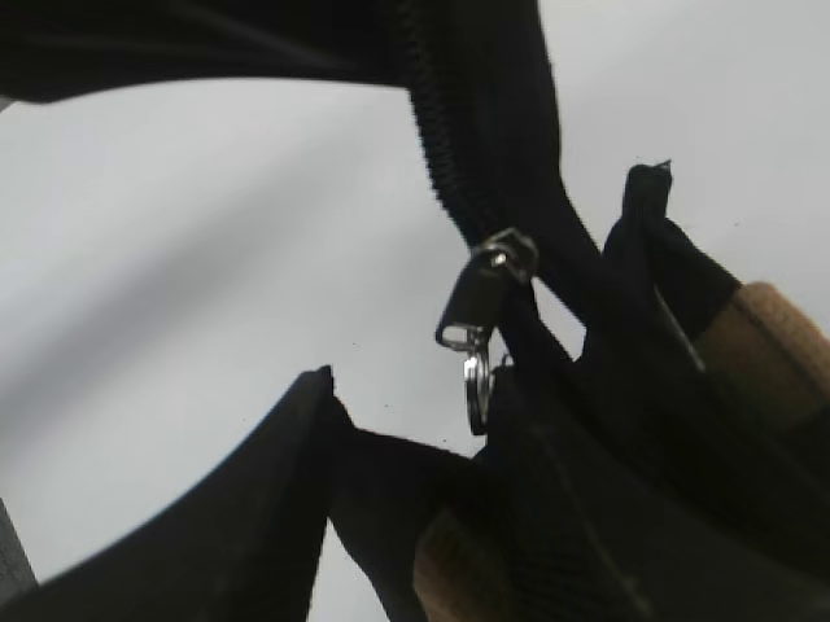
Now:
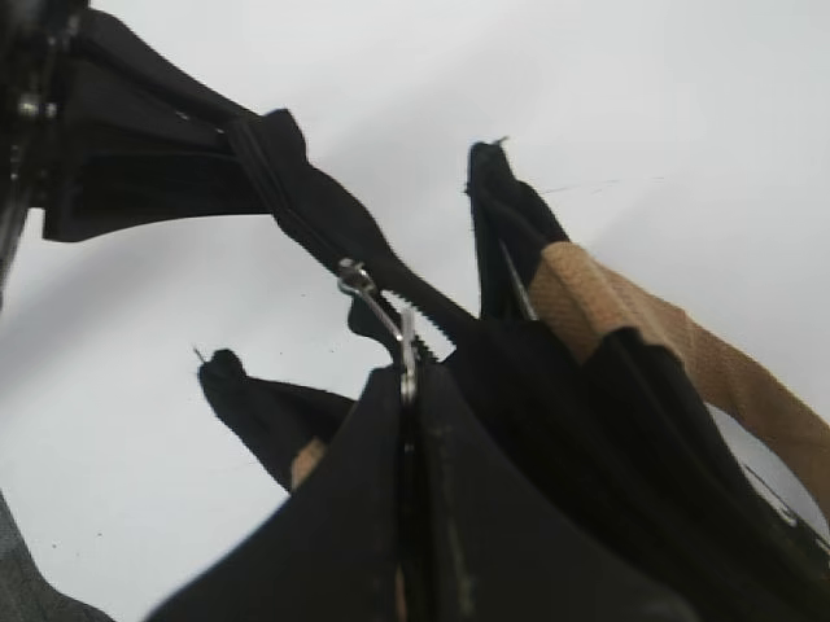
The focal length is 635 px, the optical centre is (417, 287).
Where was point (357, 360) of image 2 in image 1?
[418, 409]
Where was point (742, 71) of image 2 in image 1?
out of view
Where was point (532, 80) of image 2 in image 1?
[603, 117]
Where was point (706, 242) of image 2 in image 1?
[804, 292]
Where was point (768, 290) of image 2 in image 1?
out of view
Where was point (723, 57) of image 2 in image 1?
[809, 98]
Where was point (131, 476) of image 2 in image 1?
hidden
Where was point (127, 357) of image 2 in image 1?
[165, 396]
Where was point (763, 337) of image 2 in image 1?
out of view
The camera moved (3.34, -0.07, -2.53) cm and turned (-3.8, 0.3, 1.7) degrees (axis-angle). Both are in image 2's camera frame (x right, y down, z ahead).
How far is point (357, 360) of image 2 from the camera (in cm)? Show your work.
In image 1: (418, 409)
Lens distortion: small
With the camera's turn undone = (418, 409) rotated by (3.8, -0.3, -1.7) degrees = (418, 366)
Parallax in x = 418 - 357 = 61 px
Pixels from centre = 418 - 417 = 1 px
Depth = (focal length * move right - pixels from centre * move ahead) / parallax = (635 * 3.34 - 1 * (-2.53)) / 61 = (2120.9 - (-2.53)) / 61 = 2123.43 / 61 = 34.8 cm
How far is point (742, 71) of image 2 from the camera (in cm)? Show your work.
In image 1: out of view, so can't triangulate
Depth ~ 36.3 cm
